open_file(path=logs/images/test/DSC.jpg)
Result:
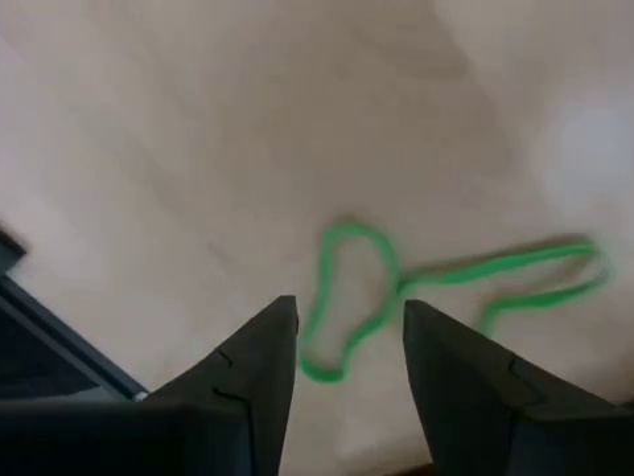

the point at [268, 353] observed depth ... 2.9 inches.
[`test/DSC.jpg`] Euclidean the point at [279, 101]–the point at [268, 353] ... 3.2 inches.
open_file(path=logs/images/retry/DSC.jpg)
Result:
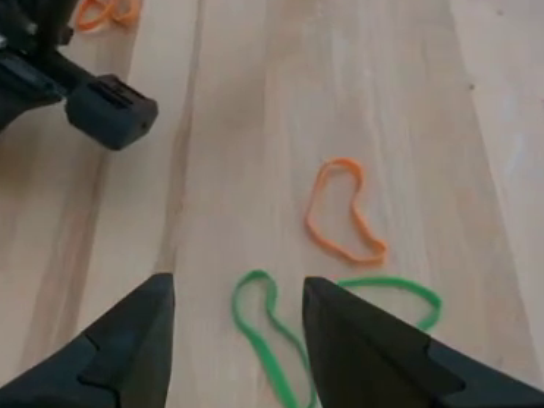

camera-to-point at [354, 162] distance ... 12.0 inches.
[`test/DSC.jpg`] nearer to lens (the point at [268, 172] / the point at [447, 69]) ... The point at [447, 69].
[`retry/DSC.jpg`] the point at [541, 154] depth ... 12.8 inches.
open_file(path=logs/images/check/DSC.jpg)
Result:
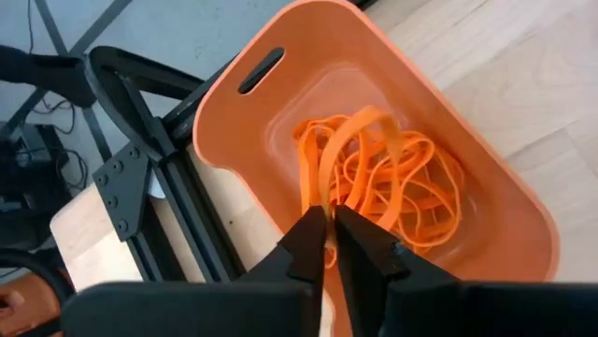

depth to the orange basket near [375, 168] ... 6.1 inches.
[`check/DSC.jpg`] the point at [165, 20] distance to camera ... 49.7 inches.
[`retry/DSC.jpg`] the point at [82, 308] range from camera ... 9.2 inches.
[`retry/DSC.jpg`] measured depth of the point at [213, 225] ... 10.6 inches.
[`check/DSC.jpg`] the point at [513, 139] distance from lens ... 6.1 inches.
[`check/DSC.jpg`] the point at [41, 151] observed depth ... 58.3 inches.
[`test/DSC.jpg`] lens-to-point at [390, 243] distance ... 5.7 inches.
